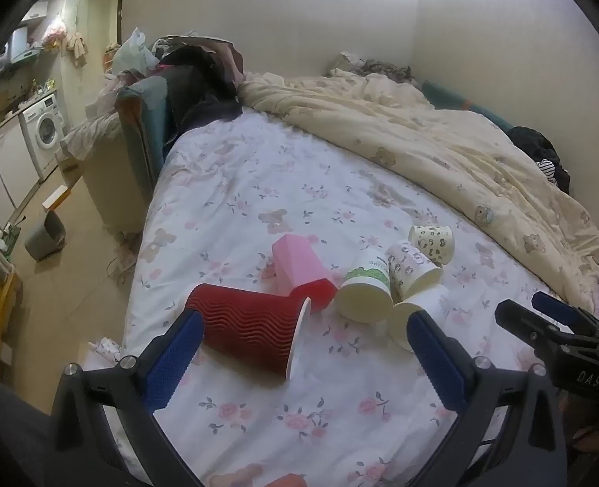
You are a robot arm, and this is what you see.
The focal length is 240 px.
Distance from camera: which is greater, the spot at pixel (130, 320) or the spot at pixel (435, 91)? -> the spot at pixel (435, 91)
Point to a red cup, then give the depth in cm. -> (249, 331), 20.2 centimeters
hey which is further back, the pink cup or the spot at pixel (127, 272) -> the spot at pixel (127, 272)
